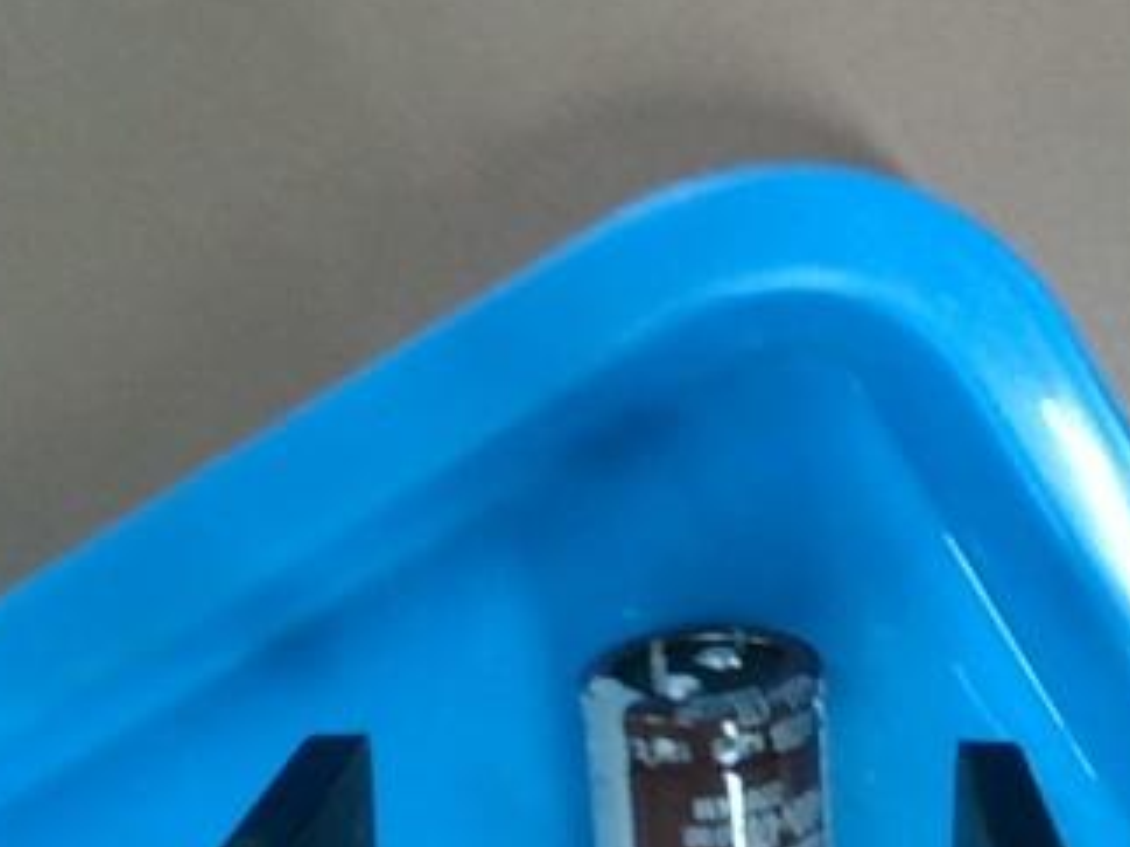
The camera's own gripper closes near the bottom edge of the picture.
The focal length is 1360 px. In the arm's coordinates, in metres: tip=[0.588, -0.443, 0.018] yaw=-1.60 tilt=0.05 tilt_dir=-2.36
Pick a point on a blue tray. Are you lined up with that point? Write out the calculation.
Blue tray: pixel (1086, 421)
Where the gripper would land: (660, 842)
Gap right in the image ≈ 0.048 m
Gap up in the image ≈ 0.052 m
Image right, in the arm's axes = (cos(yaw), sin(yaw)) = (cos(-1.60), sin(-1.60)) = (-0.029, -1.000)
Image up, in the arm's axes = (-sin(yaw), cos(yaw)) = (1.000, -0.029)
Move = gap right × image right + gap up × image up = 0.048 × (-0.029, -1.000) + 0.052 × (1.000, -0.029) = (0.051, -0.050) m
Goal = tip + move = (0.588, -0.443) + (0.051, -0.050) = (0.639, -0.493) m
Distance to move = √(0.051² + (-0.050)²) = 0.071 m
Lined up (within 0.02 m)? 0.071 ≥ 0.02, so no
